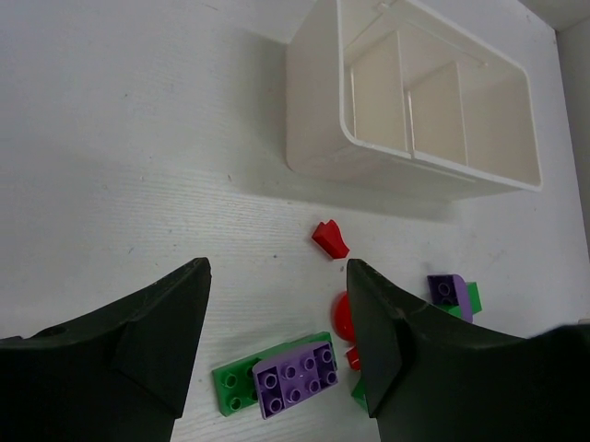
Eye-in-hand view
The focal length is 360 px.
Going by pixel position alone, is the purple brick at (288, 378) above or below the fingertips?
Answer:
below
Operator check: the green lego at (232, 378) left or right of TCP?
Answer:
left
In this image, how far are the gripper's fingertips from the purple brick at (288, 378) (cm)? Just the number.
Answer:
12.4
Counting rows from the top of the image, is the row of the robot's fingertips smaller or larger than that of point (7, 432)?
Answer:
smaller
